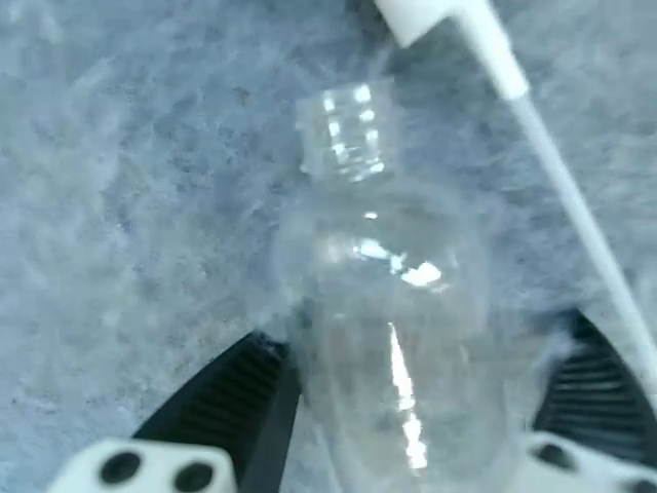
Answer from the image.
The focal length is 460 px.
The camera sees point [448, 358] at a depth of 107 mm.
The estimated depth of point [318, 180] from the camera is 98 mm.
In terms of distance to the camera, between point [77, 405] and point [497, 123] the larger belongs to point [77, 405].
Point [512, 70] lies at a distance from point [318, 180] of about 42 mm.
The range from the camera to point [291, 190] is 102 mm.
